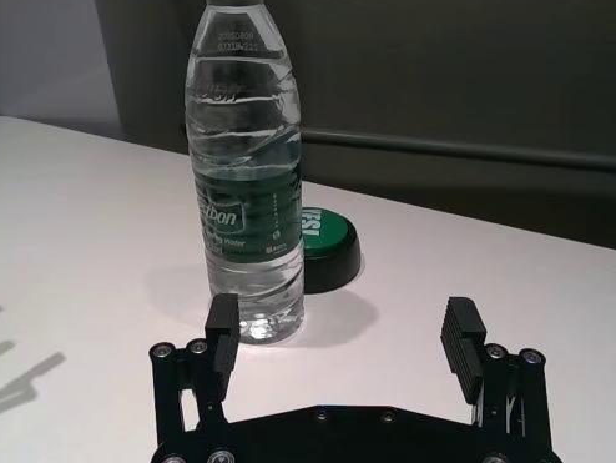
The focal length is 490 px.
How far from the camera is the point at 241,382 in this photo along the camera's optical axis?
0.300 meters

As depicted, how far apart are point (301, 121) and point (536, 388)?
914 millimetres

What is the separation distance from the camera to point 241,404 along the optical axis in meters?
0.285

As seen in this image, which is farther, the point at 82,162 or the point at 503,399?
the point at 82,162

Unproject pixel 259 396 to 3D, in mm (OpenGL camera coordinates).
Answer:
(-29, -99, -291)

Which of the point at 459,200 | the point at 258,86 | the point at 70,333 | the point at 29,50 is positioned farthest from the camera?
the point at 459,200

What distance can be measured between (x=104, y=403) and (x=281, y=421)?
0.711 ft

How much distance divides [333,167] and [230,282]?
770mm

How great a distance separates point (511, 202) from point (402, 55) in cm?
35.2

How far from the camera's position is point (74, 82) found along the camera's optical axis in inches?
26.36

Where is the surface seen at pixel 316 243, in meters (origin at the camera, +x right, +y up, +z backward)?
(0.006, -0.010, -0.372)

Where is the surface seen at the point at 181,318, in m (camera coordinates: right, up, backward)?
(-0.091, -0.063, -0.351)

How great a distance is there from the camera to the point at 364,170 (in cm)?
102.5

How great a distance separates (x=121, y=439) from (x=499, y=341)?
0.245m

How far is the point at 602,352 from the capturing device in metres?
0.320

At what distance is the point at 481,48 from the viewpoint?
82.8 cm

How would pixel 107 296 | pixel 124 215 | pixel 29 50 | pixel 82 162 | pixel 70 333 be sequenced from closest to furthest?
pixel 70 333, pixel 107 296, pixel 124 215, pixel 82 162, pixel 29 50

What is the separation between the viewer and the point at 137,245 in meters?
0.436

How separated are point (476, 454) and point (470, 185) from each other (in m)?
0.920

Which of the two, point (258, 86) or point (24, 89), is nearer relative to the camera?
point (258, 86)

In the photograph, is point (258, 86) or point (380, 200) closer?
point (258, 86)

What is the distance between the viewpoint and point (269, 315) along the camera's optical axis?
31.6 cm

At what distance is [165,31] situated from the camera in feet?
2.472
